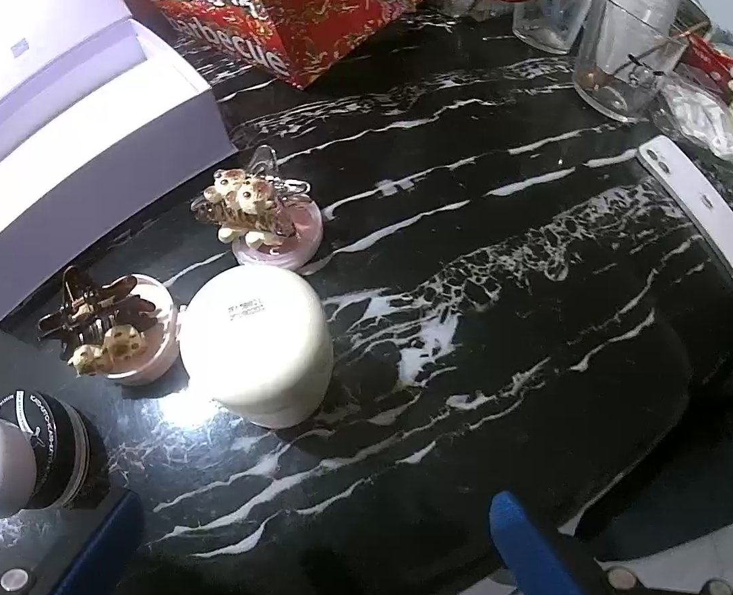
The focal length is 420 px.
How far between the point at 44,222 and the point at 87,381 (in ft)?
0.345

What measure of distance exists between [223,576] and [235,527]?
0.086 feet

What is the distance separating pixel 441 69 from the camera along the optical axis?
1.040 ft

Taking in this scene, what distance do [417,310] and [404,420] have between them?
5.7 centimetres

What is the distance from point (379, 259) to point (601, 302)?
13.5cm

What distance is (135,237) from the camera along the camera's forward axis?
23.7 cm

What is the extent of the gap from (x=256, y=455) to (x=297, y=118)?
23.2cm

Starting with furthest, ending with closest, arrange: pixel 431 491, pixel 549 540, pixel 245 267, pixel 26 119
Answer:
pixel 26 119, pixel 431 491, pixel 245 267, pixel 549 540

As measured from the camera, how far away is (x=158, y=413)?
188 mm

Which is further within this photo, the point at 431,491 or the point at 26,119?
the point at 26,119

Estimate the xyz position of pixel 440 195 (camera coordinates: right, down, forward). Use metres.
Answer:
(0.047, -0.064, 0.250)

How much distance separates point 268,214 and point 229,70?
22.2 centimetres

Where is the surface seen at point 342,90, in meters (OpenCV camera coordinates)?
(-0.014, -0.165, 0.299)

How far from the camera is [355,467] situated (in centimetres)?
18.0

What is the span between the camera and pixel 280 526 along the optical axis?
0.166 meters

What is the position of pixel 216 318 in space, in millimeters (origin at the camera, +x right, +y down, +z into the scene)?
(-51, 6, 136)

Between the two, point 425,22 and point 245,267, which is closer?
point 245,267

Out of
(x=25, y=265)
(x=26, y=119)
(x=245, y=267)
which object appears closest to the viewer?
(x=245, y=267)

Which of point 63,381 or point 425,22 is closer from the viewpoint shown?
point 63,381

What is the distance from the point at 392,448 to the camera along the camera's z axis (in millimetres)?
184

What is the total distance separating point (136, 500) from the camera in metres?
0.088

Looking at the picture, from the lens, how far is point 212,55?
1.101 ft

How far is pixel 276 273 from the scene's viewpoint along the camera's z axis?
14.4 cm
